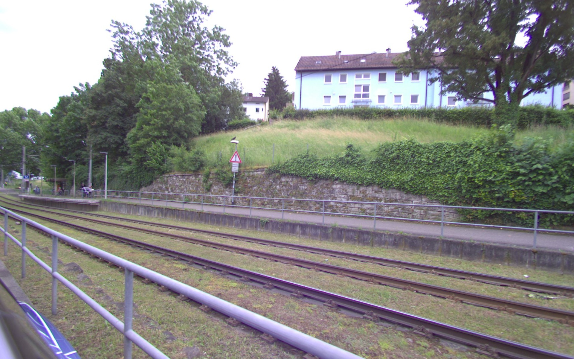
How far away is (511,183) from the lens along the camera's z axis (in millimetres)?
9216

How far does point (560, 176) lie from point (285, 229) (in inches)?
343

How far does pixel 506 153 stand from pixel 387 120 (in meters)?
20.5

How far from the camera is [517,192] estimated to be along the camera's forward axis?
915 centimetres

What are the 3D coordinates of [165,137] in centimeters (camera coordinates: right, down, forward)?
(-1023, -349, 2608)

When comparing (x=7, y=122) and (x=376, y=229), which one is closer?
(x=376, y=229)

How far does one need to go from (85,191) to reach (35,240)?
24.7 m

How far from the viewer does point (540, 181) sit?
8859 mm

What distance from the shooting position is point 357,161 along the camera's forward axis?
1336 cm

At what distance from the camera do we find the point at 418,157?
11543mm

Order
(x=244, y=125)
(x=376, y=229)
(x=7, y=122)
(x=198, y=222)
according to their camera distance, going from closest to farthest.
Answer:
(x=376, y=229) < (x=198, y=222) < (x=244, y=125) < (x=7, y=122)

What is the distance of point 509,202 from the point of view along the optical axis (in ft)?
30.7

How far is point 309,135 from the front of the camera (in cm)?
2063

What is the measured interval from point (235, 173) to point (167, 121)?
11.8m

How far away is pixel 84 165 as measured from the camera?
47.3 m

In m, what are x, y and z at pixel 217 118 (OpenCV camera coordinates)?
(-9.02, -8.13, 41.32)

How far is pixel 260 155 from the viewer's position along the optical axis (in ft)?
63.3

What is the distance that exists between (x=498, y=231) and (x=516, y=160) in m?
2.27

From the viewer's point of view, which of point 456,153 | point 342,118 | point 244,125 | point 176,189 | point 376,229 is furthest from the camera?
point 244,125

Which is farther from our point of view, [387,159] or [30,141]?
[30,141]

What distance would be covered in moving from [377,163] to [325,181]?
2769 millimetres

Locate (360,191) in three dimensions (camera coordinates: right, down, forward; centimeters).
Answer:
(345, 57, 1310)

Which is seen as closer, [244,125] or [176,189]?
[176,189]
